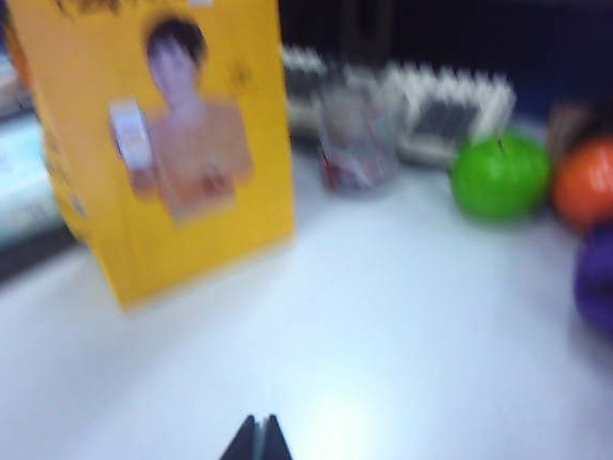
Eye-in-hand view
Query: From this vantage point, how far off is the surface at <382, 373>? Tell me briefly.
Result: Depth: 30.9 cm.
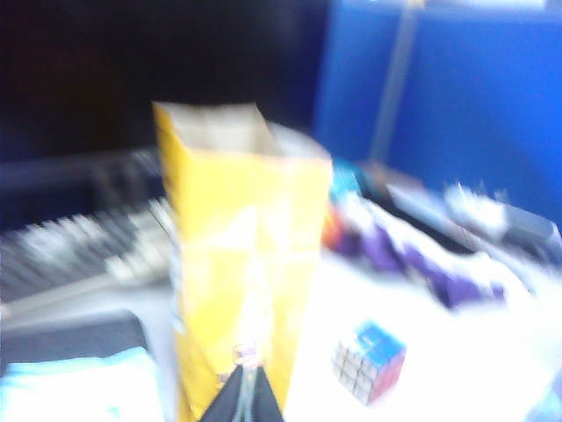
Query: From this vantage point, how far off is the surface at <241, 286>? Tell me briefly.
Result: Depth: 28.6 cm.
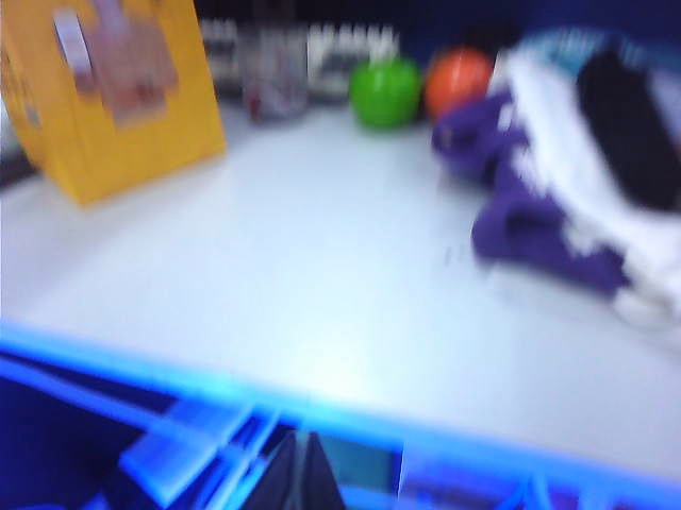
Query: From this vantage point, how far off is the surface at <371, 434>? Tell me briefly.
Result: Depth: 24.7 cm.
